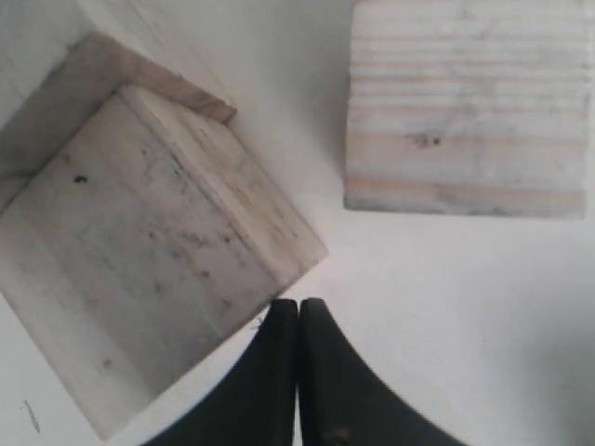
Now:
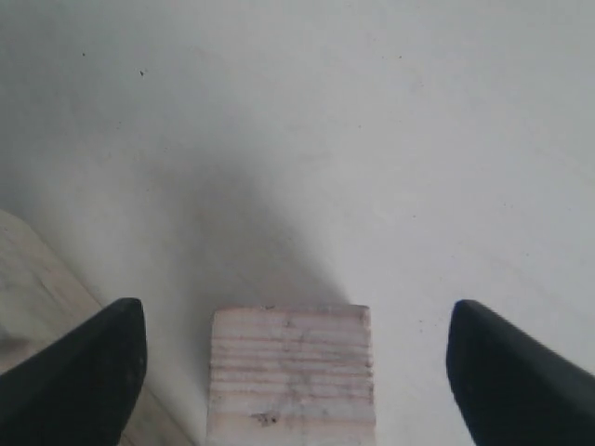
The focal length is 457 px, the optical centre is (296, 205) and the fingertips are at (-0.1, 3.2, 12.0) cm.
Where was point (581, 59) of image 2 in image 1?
out of view
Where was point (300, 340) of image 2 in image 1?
[481, 36]
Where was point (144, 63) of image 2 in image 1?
out of view
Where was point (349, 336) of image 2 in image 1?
[558, 27]
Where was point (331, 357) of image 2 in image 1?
[528, 57]
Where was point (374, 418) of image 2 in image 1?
[586, 138]
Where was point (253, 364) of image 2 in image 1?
[410, 72]
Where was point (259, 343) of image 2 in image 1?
[421, 43]
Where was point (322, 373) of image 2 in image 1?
[512, 79]
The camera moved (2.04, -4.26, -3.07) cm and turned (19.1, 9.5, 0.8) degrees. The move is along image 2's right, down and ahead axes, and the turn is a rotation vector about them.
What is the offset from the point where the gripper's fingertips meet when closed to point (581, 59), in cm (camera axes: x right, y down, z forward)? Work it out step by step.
In image 1: out of view, so can't triangulate
Estimated depth ≈ 21.7 cm
Right of the camera = (x - centre x) × depth / focal length = (581 - 296) × 21.7 / 457 = 13.5 cm
Down from the camera = (y - centre y) × depth / focal length = (59 - 205) × 21.7 / 457 = -6.9 cm
From the fingertips = (right, down, depth) - fingertips = (13.5, -6.9, 21.7) - (-0.1, 3.2, 12.0) = (13.6, -10.1, 9.7) cm
Would the fingertips close on that exact spot? no
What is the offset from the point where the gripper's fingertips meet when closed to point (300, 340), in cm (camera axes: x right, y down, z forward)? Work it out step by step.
In image 1: (481, 36)
Lens distortion: small
Without the rotation = (481, 36) rotated by (-19.1, -9.5, -0.8) degrees = (388, 198)
Disparity in y = 198 - 340 = -142 px
Pixels from centre = 198 - 205 = -7 px
Depth = (focal length × move down - pixels from centre × move ahead) / disparity = (457 × (-4.26) - (-7) × (-3.07)) / (-142) = (-1946.82 - 21.49) / (-142) = -1968.31 / (-142) = 13.9 cm
Right of the camera = (x - centre x) × depth / focal length = (300 - 296) × 13.9 / 457 = 0.1 cm
Down from the camera = (y - centre y) × depth / focal length = (340 - 205) × 13.9 / 457 = 4.1 cm
From the fingertips = (right, down, depth) - fingertips = (0.1, 4.1, 13.9) - (-0.1, 3.2, 12.0) = (0.2, 0.9, 1.9) cm
Would the fingertips close on that exact spot? maybe
